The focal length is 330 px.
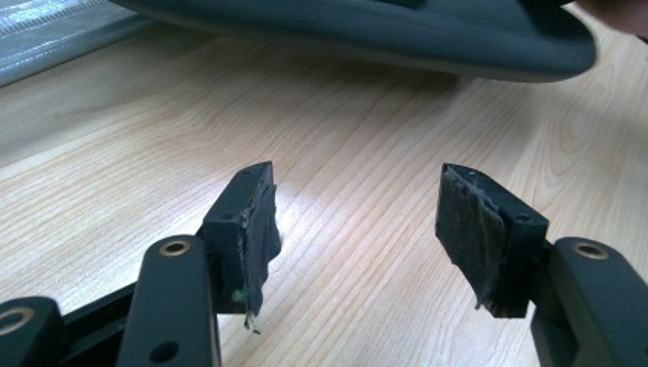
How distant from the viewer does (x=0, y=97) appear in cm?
15.9

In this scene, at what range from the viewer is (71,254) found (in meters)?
0.14

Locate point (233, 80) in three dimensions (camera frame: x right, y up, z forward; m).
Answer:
(-0.055, 0.063, 0.201)

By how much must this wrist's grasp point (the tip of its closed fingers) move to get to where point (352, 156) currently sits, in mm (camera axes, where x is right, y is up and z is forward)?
(7, 18, 87)

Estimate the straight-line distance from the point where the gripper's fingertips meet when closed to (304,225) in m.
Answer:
0.07

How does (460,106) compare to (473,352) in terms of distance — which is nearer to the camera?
(473,352)

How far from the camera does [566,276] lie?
0.06 m

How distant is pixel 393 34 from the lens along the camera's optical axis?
0.17 m

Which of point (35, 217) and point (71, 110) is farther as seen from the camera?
point (71, 110)

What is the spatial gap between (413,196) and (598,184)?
0.531 feet

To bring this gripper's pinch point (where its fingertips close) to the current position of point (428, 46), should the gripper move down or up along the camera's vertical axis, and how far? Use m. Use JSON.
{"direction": "up", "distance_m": 0.077}

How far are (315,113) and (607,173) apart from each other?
0.769ft

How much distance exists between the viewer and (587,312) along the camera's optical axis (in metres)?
0.05

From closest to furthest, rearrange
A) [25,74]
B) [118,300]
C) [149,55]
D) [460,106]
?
[118,300]
[25,74]
[149,55]
[460,106]

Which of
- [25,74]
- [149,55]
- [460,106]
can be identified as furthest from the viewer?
[460,106]

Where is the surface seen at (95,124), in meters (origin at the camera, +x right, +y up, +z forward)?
(-0.115, 0.030, 0.165)

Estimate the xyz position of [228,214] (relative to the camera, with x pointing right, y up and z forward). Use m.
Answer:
(-0.021, -0.007, 0.074)

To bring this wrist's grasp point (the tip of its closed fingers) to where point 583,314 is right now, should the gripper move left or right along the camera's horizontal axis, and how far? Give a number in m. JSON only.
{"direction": "right", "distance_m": 0.033}

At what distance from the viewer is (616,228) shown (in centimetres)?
23.1

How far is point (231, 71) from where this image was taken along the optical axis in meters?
0.20

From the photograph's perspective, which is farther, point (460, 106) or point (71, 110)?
point (460, 106)

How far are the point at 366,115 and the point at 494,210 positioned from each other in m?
0.15

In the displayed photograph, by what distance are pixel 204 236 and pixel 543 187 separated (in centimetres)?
23.9

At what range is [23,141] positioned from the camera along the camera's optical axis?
0.15 metres

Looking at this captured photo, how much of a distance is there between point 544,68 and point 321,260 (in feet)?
0.59

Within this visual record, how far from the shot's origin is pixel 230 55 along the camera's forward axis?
0.21m

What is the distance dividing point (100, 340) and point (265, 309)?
0.302 ft
